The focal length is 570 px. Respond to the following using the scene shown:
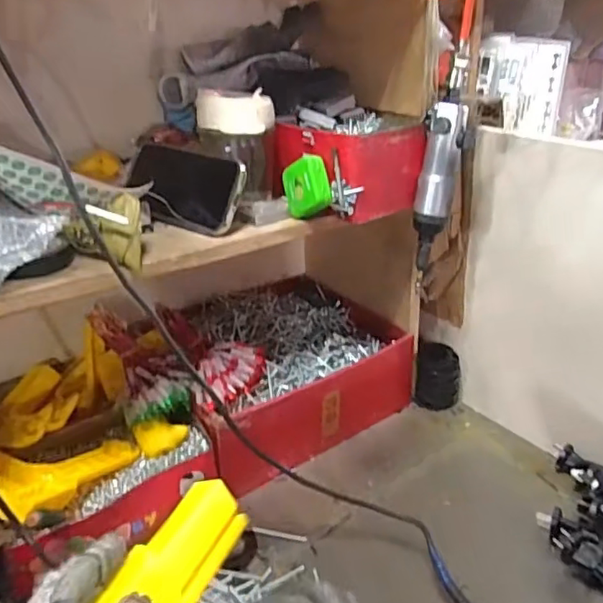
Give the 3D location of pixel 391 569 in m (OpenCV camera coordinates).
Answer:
(0.090, 0.263, 0.578)

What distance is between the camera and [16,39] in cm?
60.6

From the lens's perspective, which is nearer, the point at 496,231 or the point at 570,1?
the point at 496,231

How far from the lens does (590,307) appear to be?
57.2cm

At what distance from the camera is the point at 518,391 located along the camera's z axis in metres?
0.705

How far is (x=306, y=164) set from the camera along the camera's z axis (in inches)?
22.78

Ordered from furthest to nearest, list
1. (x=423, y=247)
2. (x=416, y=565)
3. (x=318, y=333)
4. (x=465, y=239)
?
(x=318, y=333)
(x=465, y=239)
(x=423, y=247)
(x=416, y=565)

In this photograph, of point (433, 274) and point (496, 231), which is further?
point (433, 274)

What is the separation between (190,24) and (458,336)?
524mm

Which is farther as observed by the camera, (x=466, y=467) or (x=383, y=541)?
(x=466, y=467)

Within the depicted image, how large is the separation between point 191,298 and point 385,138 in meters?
0.410

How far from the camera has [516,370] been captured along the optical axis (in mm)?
696

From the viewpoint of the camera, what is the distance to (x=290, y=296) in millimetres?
877

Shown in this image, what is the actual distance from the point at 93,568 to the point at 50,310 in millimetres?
464

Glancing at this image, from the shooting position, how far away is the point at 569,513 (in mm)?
617

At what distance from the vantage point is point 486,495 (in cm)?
63.5

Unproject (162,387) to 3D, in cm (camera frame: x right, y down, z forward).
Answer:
(-14.6, 9.0, 63.3)

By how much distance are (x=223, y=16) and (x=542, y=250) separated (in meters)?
0.477

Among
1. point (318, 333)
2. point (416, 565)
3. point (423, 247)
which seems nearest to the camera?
point (416, 565)

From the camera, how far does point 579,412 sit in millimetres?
644

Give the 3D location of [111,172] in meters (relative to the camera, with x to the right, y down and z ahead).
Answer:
(-0.208, -0.144, 0.645)

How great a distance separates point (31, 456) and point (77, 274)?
263 mm

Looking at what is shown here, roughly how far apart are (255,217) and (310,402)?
0.755 ft
